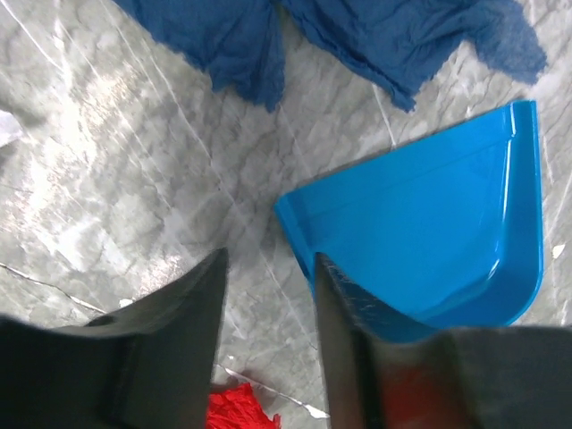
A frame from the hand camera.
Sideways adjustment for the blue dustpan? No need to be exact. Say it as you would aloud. Right: three inches
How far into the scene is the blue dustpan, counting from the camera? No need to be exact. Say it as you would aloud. Seven inches
